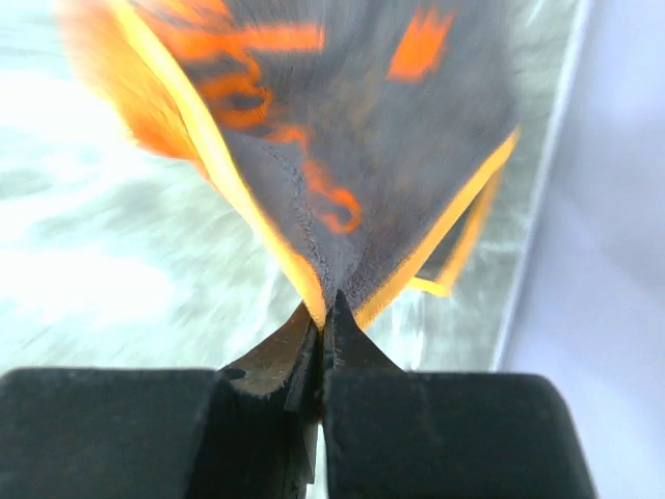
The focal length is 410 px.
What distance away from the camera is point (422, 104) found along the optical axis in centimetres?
22.9

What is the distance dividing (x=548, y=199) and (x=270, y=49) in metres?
0.189

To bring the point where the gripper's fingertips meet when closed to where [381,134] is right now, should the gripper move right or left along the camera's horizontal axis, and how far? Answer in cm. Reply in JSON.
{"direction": "right", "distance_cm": 2.9}

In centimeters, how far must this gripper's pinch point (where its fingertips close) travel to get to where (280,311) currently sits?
11.6

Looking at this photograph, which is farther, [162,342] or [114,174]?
[162,342]

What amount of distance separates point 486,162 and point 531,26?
0.259 feet

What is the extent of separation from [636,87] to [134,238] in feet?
0.941

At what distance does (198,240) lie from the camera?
0.787ft

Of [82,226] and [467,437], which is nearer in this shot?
[467,437]

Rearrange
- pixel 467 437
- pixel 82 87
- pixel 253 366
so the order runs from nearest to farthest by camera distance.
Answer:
pixel 467 437 → pixel 253 366 → pixel 82 87

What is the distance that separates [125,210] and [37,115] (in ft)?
0.207

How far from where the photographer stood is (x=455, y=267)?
25.6 cm

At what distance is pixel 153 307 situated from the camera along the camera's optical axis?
24.8 centimetres

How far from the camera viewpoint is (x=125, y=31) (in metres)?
0.199

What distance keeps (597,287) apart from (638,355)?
0.042 m

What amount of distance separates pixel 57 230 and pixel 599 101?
1.050 ft

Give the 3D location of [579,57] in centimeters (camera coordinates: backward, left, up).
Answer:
(-23.5, -13.9, 11.1)

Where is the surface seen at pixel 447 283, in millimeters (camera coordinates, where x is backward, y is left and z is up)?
(-257, -67, -23)

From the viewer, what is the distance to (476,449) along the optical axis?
0.098ft

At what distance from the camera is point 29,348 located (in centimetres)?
24.7

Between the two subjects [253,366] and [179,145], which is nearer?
[253,366]

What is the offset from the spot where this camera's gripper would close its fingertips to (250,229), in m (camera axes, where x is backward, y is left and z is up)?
(-0.092, 0.048, 0.029)

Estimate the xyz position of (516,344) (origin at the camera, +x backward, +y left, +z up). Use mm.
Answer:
(-285, -124, -68)

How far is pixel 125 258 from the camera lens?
9.37 inches

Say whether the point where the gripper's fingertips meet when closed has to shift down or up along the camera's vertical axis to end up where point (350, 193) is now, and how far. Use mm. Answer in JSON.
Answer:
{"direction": "up", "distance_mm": 48}

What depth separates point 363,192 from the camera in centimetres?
22.9

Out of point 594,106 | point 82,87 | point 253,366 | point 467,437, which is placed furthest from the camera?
point 594,106
